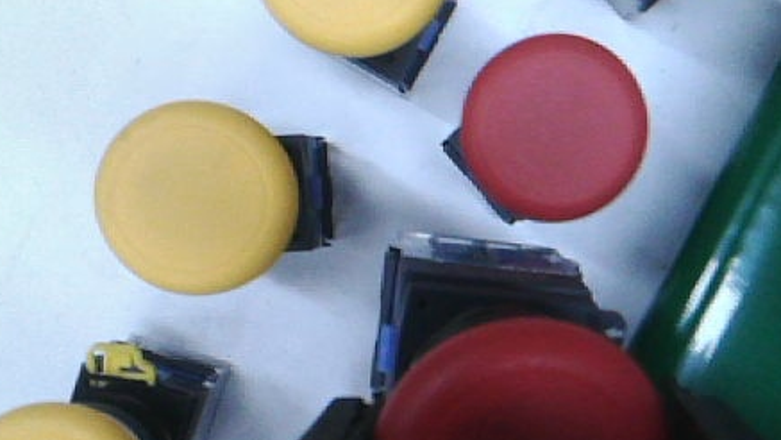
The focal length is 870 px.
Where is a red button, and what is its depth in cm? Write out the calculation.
Position in the image: (554, 124)
Opposite edges: (461, 126), (647, 126)
Span in pixels = 647 - 461 = 186 px
Physical span ≈ 3.8 cm
Depth = focal length · physical span / span in pixels = 870 · 3.8 / 186 = 17.8 cm
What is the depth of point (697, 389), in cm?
18.9
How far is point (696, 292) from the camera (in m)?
0.189
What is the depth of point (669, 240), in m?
0.256
